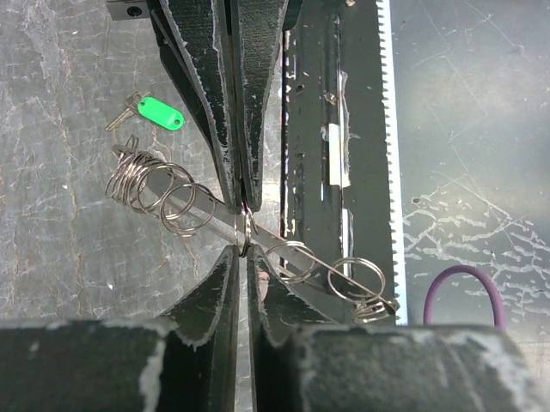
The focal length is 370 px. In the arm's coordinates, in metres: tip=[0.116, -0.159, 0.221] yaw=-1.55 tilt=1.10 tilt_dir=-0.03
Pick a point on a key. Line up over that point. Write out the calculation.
Key: at (133, 99)
Spot straight below the gripper: (225, 275)
Error right in the picture: about -0.095 m
Error up in the picture: about 0.180 m
Picture right, in the arm's axes = (cos(yaw), sin(yaw)) = (cos(-1.55), sin(-1.55)) = (0.021, -1.000)
Picture up, in the arm's axes = (-sin(yaw), cos(yaw)) = (1.000, 0.021)
Move = error right * picture right + error up * picture up = -0.095 * (0.021, -1.000) + 0.180 * (1.000, 0.021) = (0.178, 0.099) m
Target = tip + move = (0.116, -0.159) + (0.178, 0.099) = (0.294, -0.060) m
Length of the move = sqrt(0.178^2 + 0.099^2) = 0.204 m
Lined up already (within 0.02 m)? 0.204 >= 0.02, so no
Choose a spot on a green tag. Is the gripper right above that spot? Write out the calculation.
Green tag: at (154, 109)
Spot straight below the gripper: (225, 275)
Error right in the picture: about -0.074 m
Error up in the picture: about 0.168 m
Picture right, in the arm's axes = (cos(yaw), sin(yaw)) = (cos(-1.55), sin(-1.55)) = (0.021, -1.000)
Picture up, in the arm's axes = (-sin(yaw), cos(yaw)) = (1.000, 0.021)
Move = error right * picture right + error up * picture up = -0.074 * (0.021, -1.000) + 0.168 * (1.000, 0.021) = (0.166, 0.078) m
Target = tip + move = (0.116, -0.159) + (0.166, 0.078) = (0.282, -0.081) m
Length of the move = sqrt(0.166^2 + 0.078^2) = 0.183 m
Lined up (within 0.02 m)? 0.183 >= 0.02, so no
